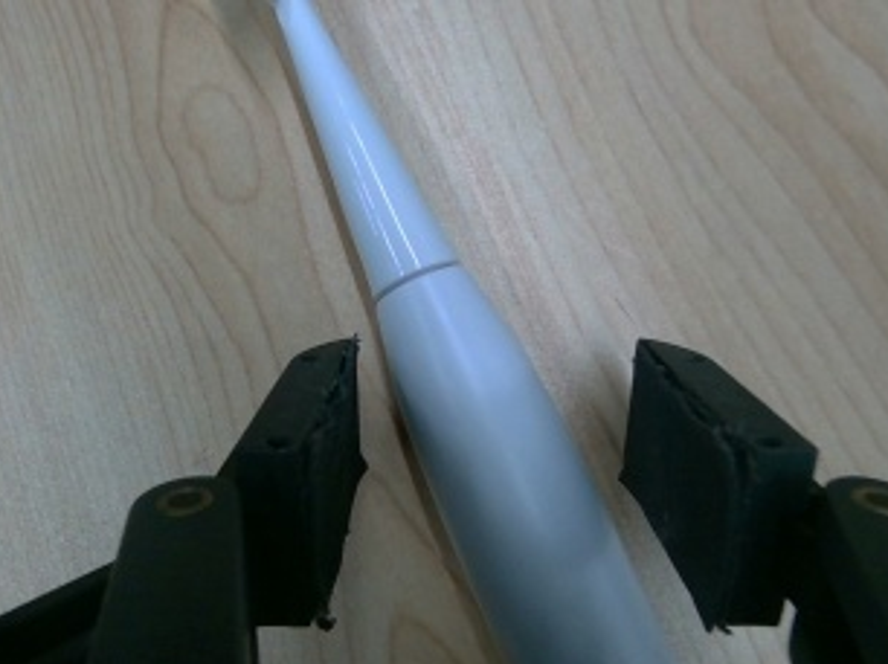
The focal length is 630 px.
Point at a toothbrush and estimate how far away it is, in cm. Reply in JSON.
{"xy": [526, 520], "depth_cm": 9.7}
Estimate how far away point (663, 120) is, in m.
0.125
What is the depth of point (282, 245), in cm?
12.4
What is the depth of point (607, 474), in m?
0.118
